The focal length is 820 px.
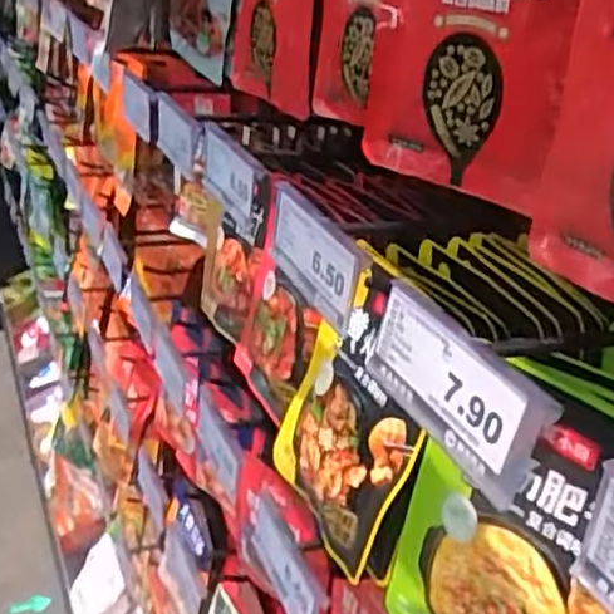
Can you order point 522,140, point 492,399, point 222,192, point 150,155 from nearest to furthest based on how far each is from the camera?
point 492,399
point 522,140
point 222,192
point 150,155

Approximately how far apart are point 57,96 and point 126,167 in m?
0.911

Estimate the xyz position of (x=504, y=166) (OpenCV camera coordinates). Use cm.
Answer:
(9.4, -6.7, 39.0)

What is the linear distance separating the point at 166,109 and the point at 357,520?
361mm

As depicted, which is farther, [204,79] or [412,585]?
[204,79]

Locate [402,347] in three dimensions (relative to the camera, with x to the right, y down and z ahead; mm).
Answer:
(41, 17, 352)

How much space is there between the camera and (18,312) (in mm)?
2718

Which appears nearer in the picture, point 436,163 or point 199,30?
point 436,163

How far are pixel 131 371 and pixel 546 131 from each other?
975 mm

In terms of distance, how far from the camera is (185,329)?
92.0 cm

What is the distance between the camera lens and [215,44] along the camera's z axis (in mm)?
852

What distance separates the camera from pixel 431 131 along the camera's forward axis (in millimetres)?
414

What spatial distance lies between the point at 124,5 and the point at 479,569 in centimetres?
69.6

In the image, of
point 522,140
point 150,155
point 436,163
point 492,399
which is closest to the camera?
point 492,399

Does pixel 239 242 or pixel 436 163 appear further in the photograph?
pixel 239 242

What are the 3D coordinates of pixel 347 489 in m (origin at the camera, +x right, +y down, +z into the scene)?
(0.023, 0.106, 0.484)

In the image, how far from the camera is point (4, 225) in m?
2.722

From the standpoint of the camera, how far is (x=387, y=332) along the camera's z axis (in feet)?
1.187

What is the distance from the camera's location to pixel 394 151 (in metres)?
0.437

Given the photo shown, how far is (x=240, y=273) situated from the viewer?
0.707 meters

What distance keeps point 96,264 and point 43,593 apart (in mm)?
849

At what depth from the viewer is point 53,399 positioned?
220.1cm

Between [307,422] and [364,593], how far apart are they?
0.173 metres
